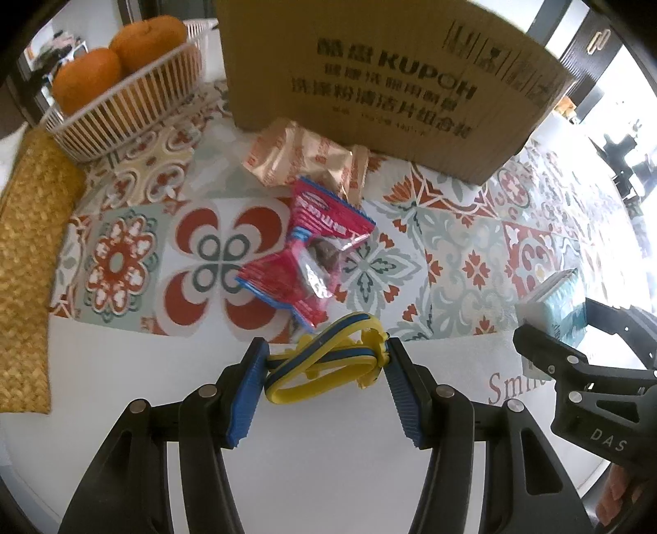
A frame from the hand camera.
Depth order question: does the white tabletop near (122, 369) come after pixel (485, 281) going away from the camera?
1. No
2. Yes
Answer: 1.
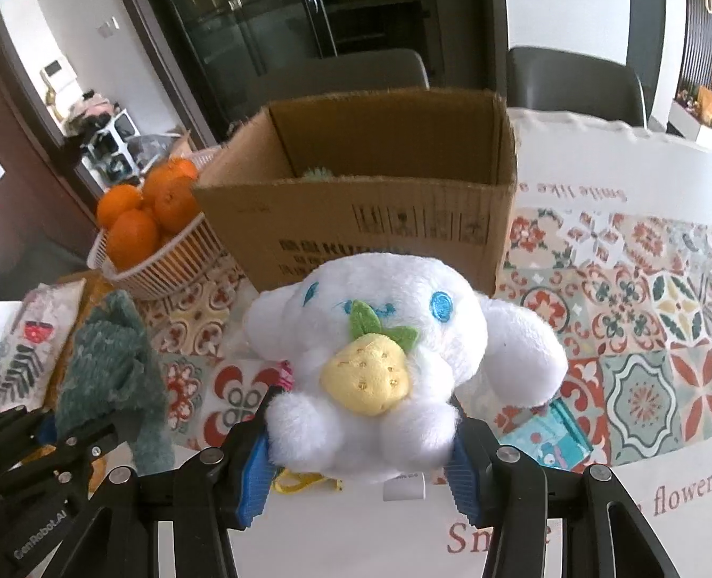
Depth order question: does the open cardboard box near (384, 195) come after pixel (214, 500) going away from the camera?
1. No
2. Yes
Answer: 2.
